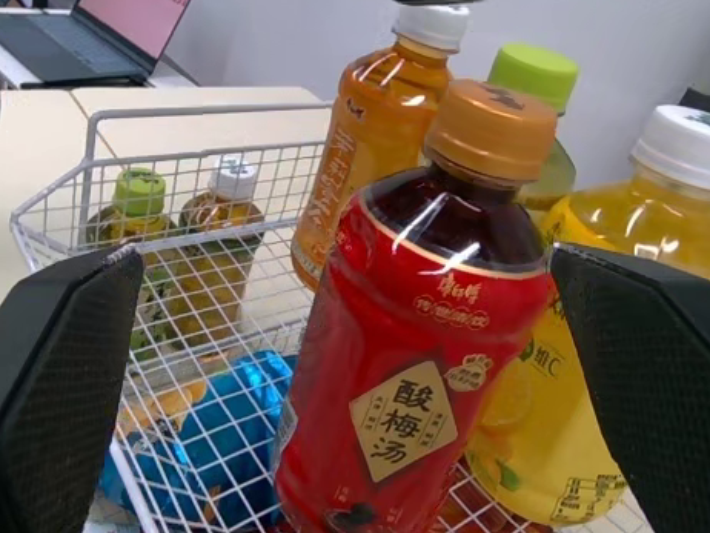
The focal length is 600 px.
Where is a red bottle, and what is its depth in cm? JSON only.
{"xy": [435, 281], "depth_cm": 14.3}
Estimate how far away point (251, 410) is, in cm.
29.0
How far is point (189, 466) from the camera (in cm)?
25.5
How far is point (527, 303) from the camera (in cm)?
14.4
